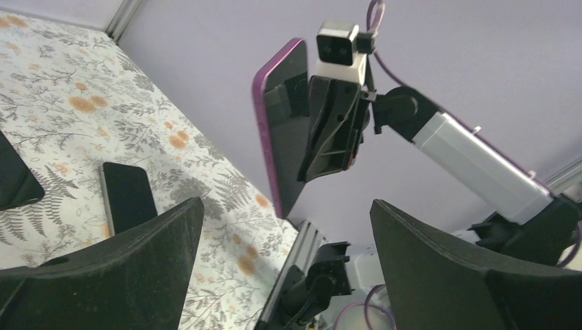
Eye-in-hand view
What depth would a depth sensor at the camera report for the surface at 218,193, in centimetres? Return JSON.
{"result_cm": 62.1}
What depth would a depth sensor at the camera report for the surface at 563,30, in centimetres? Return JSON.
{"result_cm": 59.5}
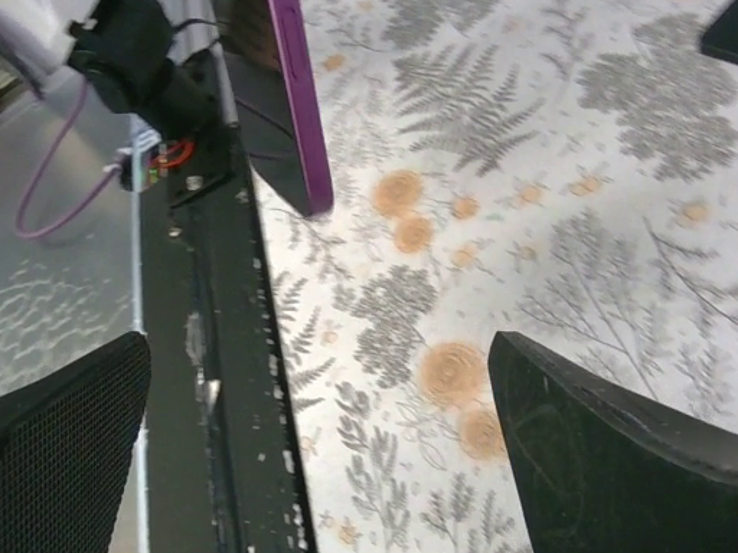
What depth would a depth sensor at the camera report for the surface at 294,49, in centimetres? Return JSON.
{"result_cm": 16.1}
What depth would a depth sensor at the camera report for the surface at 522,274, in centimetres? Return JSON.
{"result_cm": 38.8}
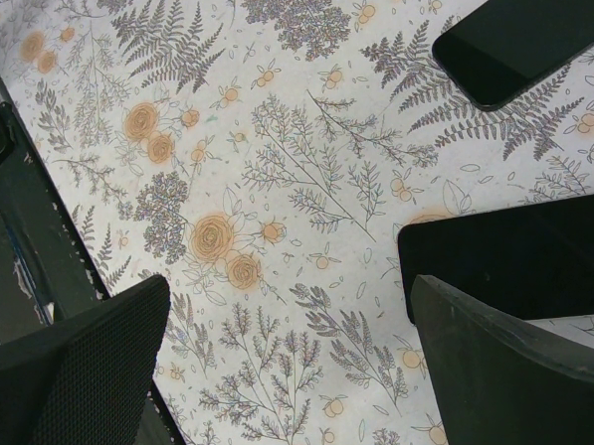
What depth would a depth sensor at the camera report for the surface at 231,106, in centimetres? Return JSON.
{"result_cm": 37.7}
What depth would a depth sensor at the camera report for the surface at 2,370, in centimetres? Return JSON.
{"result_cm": 6.9}
